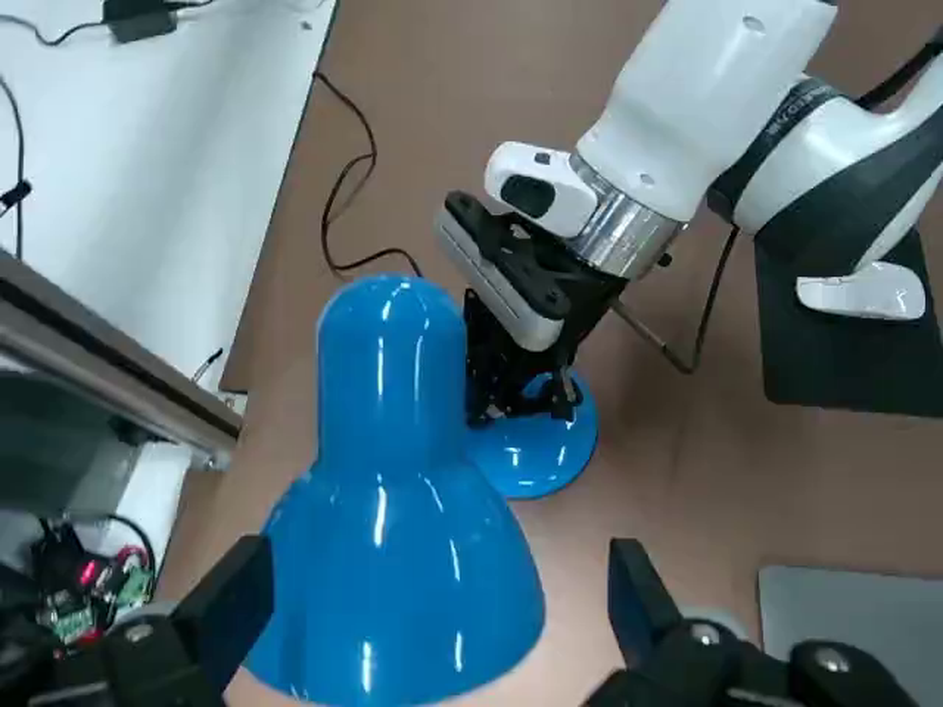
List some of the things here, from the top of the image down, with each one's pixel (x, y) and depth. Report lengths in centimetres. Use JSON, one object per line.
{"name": "white computer mouse", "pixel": [884, 290], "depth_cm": 53.1}
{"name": "black mouse pad", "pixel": [809, 358], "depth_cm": 52.6}
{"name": "blue desk lamp", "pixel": [402, 576], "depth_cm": 16.0}

